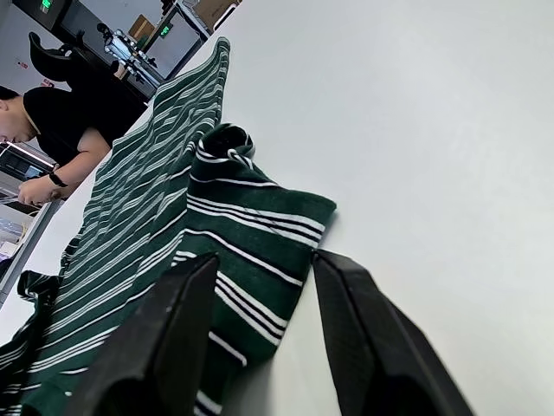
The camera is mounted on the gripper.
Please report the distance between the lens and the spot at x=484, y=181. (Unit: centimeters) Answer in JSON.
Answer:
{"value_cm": 9.5}
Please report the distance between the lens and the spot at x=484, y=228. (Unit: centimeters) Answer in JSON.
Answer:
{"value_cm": 8.9}
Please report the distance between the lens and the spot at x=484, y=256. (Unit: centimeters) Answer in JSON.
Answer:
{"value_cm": 8.5}
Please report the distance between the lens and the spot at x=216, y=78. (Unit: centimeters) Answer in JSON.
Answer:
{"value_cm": 33.0}
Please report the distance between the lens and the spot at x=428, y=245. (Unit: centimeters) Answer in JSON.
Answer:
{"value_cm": 9.6}
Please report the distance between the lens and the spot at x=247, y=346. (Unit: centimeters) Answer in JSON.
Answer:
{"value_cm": 10.9}
